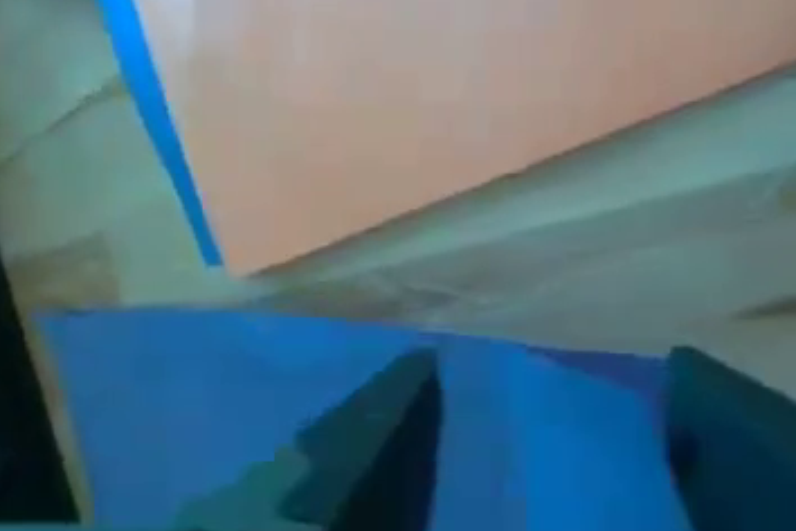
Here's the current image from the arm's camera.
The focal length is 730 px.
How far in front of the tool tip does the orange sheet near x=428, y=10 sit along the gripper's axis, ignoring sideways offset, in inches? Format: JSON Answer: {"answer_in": 3.1}
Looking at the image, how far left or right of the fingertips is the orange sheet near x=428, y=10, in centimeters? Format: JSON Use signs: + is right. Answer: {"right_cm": -2.5}
